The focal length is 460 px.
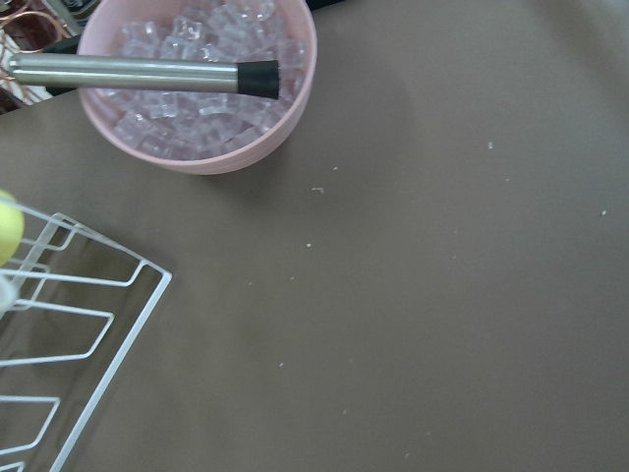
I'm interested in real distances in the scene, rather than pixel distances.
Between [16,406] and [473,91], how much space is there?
0.51 metres

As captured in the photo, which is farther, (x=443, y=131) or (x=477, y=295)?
(x=443, y=131)

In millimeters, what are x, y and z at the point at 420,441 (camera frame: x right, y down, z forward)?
(86, 165, 372)

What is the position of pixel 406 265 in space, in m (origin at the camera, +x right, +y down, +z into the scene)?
(0.081, 0.024, 0.407)

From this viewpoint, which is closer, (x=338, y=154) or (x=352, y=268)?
(x=352, y=268)

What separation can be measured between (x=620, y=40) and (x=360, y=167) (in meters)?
0.28

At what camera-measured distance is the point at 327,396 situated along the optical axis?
38.6 centimetres

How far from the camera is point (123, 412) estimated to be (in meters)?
0.40

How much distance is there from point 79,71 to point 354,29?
0.871 feet

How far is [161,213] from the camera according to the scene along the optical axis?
43.8 cm

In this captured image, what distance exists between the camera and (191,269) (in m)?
0.42

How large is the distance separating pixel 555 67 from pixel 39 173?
20.44 inches

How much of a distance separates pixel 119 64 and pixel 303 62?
5.84 inches

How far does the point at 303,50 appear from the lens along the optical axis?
0.40m

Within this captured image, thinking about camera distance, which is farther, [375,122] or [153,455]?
[375,122]

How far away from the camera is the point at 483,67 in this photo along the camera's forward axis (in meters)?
0.45

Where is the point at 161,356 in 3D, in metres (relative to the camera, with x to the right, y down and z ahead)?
(-0.136, 0.104, 0.406)

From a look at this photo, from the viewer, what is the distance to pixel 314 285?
16.12 inches

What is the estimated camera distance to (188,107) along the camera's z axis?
403 mm

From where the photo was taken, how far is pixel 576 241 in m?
0.40

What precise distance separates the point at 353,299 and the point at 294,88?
0.19 meters
